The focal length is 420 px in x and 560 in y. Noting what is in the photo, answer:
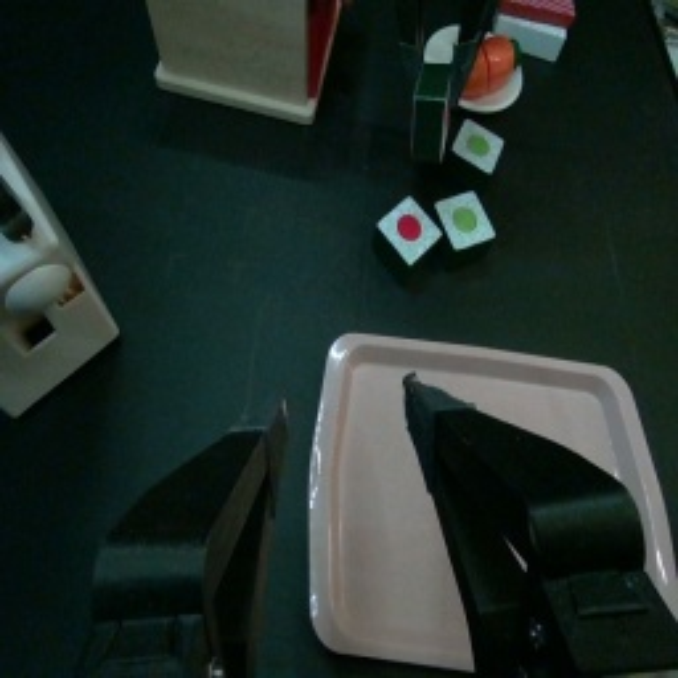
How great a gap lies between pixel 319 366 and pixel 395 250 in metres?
0.088

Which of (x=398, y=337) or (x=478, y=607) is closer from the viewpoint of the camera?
(x=478, y=607)

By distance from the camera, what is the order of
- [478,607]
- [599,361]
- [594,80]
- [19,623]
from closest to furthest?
[478,607], [19,623], [599,361], [594,80]

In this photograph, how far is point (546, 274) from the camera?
0.334m

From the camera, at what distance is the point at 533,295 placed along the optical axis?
0.326m

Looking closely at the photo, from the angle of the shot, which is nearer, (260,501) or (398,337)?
(260,501)

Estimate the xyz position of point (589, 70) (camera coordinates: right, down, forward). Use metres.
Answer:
(0.260, -0.213, 0.429)

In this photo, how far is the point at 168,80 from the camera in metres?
0.382

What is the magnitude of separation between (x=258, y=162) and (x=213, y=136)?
47mm

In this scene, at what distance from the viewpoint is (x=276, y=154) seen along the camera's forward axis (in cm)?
36.2

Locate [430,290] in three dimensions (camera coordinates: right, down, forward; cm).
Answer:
(7.0, -3.0, 32.2)

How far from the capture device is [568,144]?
0.388 metres

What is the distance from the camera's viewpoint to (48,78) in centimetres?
37.9

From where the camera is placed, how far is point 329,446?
26.4cm

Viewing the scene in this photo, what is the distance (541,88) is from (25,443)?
1.624 ft

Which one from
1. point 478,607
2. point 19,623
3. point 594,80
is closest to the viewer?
point 478,607

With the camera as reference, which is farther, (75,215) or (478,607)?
(75,215)

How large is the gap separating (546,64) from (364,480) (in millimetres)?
382

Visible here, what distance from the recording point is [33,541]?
244 millimetres

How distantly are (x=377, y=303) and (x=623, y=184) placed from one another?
0.829 feet

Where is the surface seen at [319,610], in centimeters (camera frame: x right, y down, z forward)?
(-1.2, 11.1, 22.8)

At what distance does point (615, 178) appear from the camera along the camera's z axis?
0.376m

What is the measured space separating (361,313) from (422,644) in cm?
16.7
